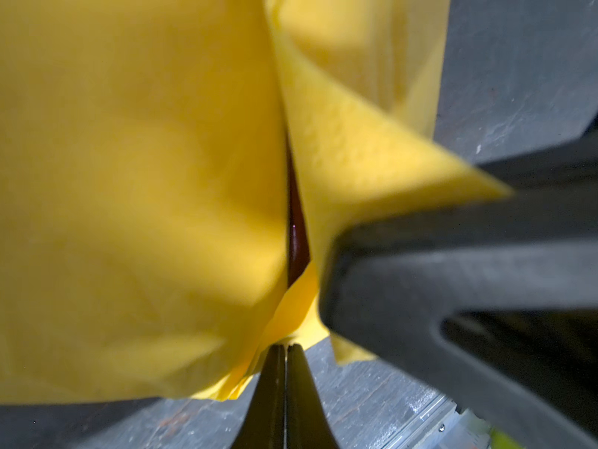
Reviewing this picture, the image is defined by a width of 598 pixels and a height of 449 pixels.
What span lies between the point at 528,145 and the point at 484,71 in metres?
0.090

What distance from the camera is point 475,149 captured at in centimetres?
13.9

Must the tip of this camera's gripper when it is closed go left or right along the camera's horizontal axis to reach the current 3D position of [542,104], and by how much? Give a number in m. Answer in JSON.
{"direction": "right", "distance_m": 0.159}

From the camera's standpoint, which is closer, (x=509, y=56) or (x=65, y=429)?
(x=65, y=429)

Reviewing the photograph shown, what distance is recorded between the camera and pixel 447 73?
10.5cm

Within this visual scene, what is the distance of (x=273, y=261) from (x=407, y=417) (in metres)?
0.245

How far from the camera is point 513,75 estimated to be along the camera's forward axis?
0.440 feet

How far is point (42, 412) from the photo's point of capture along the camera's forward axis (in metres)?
0.065

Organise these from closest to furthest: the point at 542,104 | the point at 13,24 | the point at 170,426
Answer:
the point at 13,24, the point at 170,426, the point at 542,104

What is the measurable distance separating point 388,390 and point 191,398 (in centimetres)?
15.4

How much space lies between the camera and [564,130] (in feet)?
0.661

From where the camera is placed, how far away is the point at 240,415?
111 millimetres

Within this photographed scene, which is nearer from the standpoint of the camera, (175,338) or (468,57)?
(175,338)

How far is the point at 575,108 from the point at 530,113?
0.257 feet

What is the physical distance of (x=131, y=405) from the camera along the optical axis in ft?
0.260

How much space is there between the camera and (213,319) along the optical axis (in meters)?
0.079

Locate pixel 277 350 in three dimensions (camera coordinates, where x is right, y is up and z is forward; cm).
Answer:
(-0.8, -4.1, 8.8)

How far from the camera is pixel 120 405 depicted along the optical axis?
0.077m

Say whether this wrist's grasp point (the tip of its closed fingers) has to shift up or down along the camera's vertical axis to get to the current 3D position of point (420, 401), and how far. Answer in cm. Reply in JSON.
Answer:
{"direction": "down", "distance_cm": 10.5}

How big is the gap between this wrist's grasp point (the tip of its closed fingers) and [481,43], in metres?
0.149

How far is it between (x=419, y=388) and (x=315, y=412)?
213 mm

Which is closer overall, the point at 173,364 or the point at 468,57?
the point at 173,364

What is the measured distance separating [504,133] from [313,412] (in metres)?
0.171

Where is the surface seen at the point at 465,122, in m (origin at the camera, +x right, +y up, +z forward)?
(0.080, 0.046, 0.125)

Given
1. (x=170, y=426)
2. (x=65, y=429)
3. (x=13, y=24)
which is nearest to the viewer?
(x=13, y=24)

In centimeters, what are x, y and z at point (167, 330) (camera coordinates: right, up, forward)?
(-3.9, -2.9, 7.2)

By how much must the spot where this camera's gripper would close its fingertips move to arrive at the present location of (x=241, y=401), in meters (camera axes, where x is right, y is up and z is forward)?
(-0.018, -0.022, 0.012)
